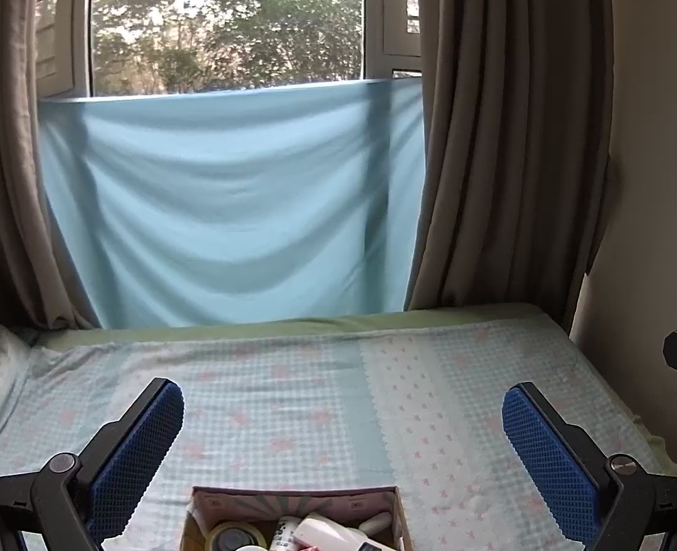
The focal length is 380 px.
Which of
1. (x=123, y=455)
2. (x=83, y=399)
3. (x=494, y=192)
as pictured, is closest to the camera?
(x=123, y=455)

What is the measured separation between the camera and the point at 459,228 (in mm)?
956

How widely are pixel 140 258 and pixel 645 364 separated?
1519 millimetres

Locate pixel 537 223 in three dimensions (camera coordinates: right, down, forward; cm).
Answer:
(57.6, -15.2, 98.6)

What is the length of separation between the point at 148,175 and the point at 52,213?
34.5cm

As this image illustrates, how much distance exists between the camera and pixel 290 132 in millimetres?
1011

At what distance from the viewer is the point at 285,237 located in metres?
1.13

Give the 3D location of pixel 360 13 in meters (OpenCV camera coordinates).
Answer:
(0.061, -0.767, 0.921)

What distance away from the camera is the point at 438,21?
76.9 centimetres

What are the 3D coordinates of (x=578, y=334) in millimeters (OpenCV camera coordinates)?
(779, 190, 1045)

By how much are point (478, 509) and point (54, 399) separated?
932mm

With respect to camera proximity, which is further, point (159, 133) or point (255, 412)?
point (159, 133)

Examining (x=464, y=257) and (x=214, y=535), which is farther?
(x=464, y=257)

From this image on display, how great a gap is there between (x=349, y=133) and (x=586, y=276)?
847 millimetres

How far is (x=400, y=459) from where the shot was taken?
63.7 centimetres

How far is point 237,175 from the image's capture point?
104.3 cm

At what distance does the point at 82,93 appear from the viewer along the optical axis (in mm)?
887

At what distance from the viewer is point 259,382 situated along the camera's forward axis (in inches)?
31.86

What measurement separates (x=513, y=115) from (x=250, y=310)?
0.97 meters

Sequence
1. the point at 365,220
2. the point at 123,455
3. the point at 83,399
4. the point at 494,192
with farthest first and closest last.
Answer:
the point at 365,220
the point at 494,192
the point at 83,399
the point at 123,455

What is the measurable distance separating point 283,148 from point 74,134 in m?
0.68

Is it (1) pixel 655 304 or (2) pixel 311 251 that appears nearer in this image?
(1) pixel 655 304

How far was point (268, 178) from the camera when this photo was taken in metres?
1.06
